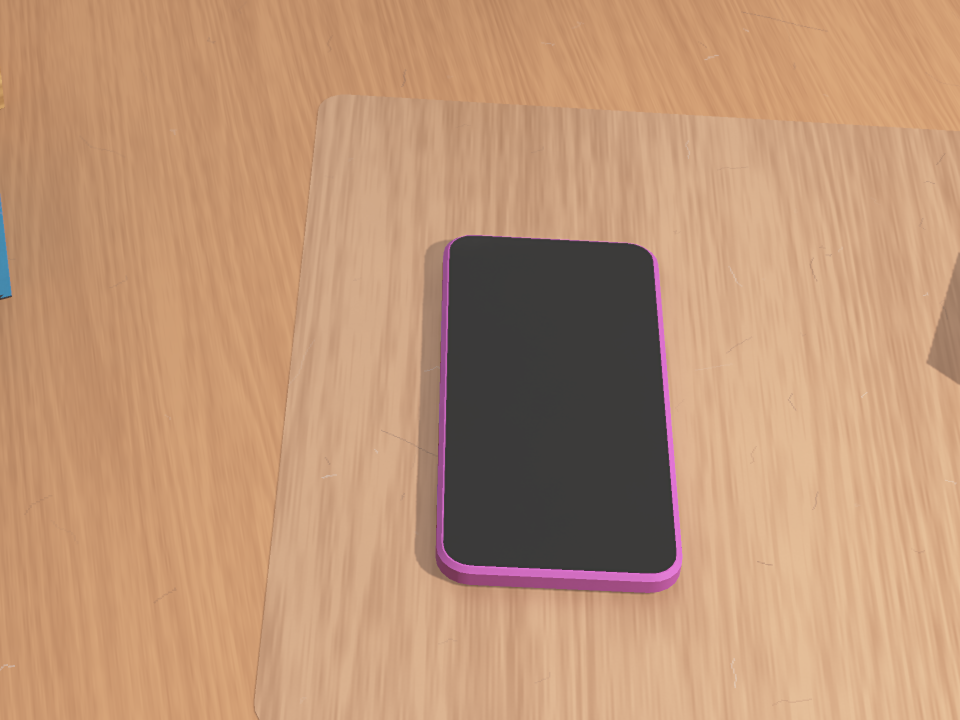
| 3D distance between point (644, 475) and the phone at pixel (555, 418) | 3.6cm |
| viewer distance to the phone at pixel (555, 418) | 70.0cm |
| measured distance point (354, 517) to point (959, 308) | 23.3cm |
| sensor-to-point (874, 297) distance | 76.4cm |
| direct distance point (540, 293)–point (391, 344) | 5.4cm |
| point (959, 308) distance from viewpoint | 76.3cm |
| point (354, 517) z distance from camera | 67.5cm |
